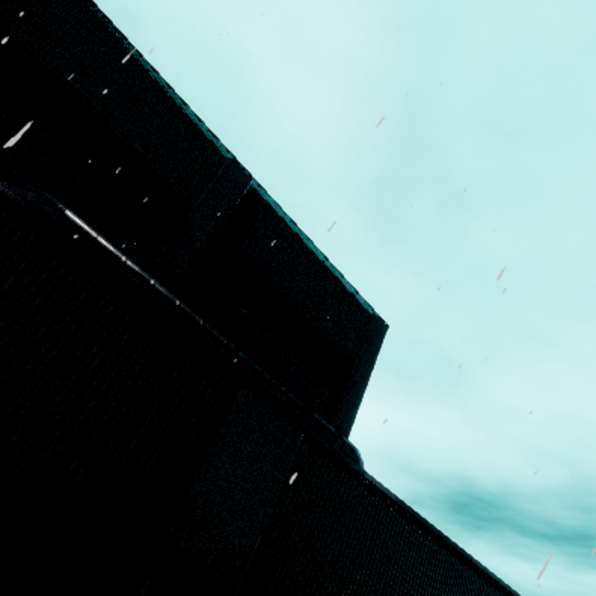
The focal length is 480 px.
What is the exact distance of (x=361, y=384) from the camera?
18.1m

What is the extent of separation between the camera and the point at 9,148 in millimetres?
12231

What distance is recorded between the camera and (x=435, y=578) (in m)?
6.64

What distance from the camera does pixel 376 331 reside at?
766 inches

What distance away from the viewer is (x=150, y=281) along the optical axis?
1244cm

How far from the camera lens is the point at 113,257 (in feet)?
39.2

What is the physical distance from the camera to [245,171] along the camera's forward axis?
55.0ft

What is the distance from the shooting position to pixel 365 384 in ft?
60.1

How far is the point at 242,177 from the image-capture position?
54.5ft
